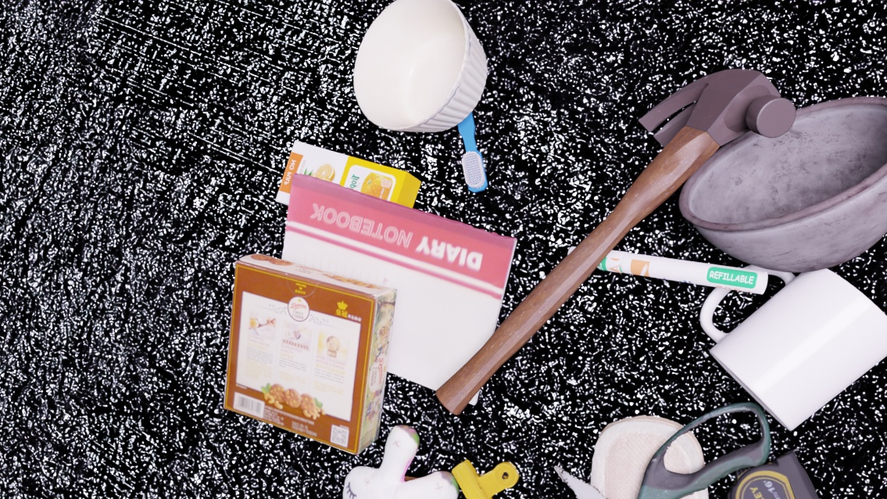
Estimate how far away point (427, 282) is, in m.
0.61
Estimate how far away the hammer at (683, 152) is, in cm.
53.4
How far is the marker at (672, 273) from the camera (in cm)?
54.2
